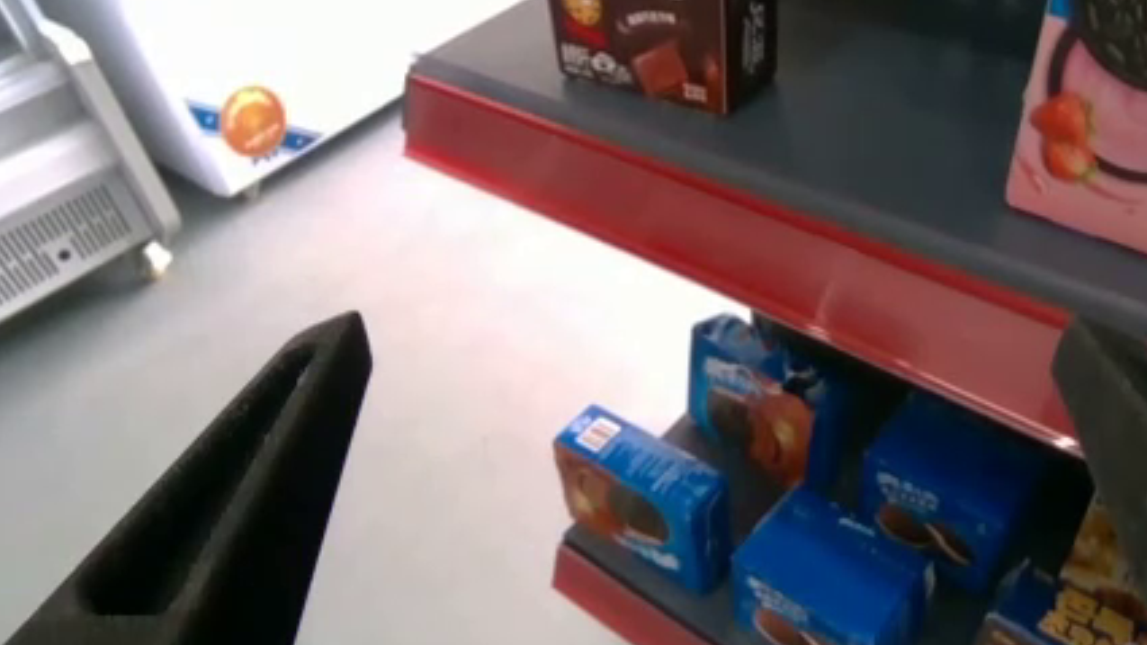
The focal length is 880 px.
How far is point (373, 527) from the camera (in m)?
1.354
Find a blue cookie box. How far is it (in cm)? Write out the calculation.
Location: (951, 468)
Opposite edges: (867, 451), (1020, 527)
Span in pixels = √((1020 − 867)² + (527 − 451)²) = 171 px
Actual span ≈ 11.4 cm
Depth = focal length × actual span ÷ span in pixels = 880 × 11.4 ÷ 171 = 58.7 cm
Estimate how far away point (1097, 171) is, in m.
0.279
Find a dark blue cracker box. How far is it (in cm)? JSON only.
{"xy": [646, 495], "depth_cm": 63.0}
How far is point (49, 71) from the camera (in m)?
1.607
